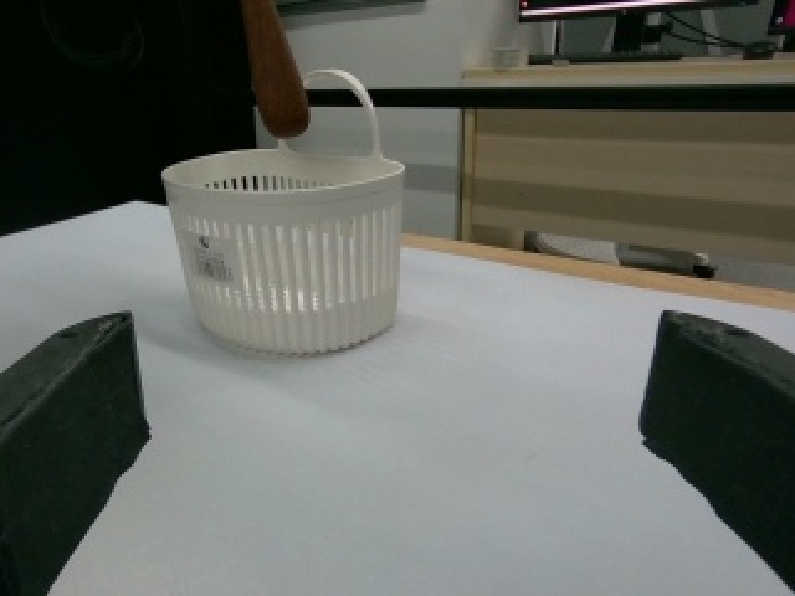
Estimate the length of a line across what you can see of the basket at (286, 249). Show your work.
Actual span ≈ 13.4 cm
Edges: (179, 244), (400, 193)
Span in the image = √((400 − 179)² + (244 − 193)²) = 227 px
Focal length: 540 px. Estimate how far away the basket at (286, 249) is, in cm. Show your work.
Depth = focal length × actual span ÷ span in the image = 540 × 13.4 ÷ 227 = 31.9 cm
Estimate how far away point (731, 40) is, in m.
1.64
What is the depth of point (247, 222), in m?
0.29
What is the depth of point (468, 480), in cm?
22.2
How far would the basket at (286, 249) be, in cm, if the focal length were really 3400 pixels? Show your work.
Depth = focal length × actual span ÷ span in the image = 3400 × 13.4 ÷ 227 = 200.7 cm
